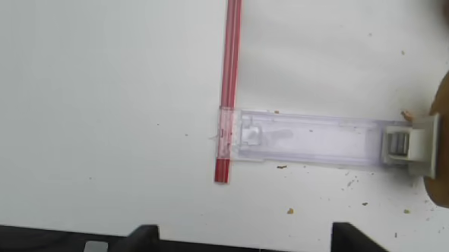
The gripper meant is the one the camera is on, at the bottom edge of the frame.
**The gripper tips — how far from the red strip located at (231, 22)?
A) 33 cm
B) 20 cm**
B) 20 cm

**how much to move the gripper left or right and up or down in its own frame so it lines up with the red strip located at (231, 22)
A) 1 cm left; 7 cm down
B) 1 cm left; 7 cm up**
B) 1 cm left; 7 cm up

